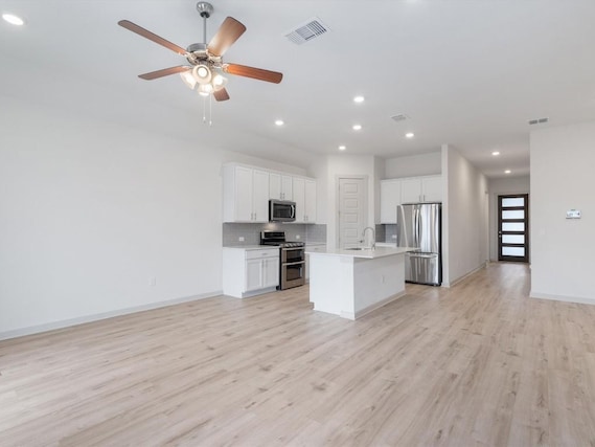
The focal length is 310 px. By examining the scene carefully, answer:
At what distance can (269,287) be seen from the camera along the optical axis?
6.00 metres

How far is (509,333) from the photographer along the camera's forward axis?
3708 mm

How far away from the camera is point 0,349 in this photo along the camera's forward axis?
129 inches

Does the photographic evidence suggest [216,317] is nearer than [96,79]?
No

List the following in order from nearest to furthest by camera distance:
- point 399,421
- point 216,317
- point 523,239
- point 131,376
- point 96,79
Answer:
point 399,421 < point 131,376 < point 96,79 < point 216,317 < point 523,239

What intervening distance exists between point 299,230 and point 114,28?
5478 millimetres

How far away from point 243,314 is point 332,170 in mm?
4214

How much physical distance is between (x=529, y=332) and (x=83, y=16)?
5.49m

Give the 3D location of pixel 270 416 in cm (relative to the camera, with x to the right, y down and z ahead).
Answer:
(-18, 130, 213)

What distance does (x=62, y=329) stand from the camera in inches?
153

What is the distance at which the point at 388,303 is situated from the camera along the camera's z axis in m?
5.08

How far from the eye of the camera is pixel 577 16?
2502 mm

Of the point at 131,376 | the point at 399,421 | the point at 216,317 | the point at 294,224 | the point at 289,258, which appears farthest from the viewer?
the point at 294,224

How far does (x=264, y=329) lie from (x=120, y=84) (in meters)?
3.39

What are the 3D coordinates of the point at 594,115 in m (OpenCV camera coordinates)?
(4.54, -1.65, 4.79)

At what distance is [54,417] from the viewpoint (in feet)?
6.99

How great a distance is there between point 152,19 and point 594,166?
256 inches

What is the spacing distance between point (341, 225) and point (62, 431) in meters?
6.21

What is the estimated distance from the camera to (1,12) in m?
2.45

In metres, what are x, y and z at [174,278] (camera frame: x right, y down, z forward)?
(-2.01, 0.90, 5.12)

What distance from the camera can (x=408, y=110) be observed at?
461 centimetres

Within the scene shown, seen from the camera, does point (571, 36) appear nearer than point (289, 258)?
Yes

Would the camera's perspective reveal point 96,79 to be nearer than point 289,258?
Yes
